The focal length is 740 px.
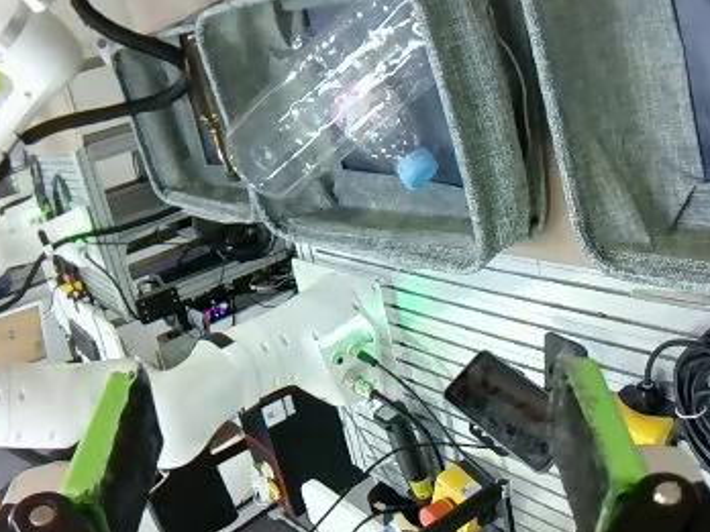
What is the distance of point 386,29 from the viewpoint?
549mm

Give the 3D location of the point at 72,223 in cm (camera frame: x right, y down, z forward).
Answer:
(-91.0, -12.6, 225.8)

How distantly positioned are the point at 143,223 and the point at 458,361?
1641mm

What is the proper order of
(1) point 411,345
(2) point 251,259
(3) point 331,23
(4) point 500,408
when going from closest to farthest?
(3) point 331,23 < (4) point 500,408 < (1) point 411,345 < (2) point 251,259

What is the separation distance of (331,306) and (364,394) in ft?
0.446

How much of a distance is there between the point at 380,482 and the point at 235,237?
1.623 metres

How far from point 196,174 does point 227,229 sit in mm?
1755

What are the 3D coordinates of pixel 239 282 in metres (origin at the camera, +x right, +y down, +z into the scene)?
(-0.428, 0.064, 2.727)

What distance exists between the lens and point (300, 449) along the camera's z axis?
2309 millimetres

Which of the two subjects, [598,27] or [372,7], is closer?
[598,27]

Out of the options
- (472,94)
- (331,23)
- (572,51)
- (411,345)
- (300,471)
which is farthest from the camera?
(300,471)

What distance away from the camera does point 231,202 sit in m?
0.847

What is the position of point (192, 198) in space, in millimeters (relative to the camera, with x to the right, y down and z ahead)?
(-205, -83, 914)

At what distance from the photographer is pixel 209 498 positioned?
3.025m

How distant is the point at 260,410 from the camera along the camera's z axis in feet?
7.835

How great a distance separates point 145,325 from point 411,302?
172.4 cm

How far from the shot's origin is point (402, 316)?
1.017 meters

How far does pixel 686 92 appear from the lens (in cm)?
39.0

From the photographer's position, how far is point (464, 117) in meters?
0.448

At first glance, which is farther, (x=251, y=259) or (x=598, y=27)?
(x=251, y=259)

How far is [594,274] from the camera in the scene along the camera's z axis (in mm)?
705

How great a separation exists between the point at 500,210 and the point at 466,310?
435mm
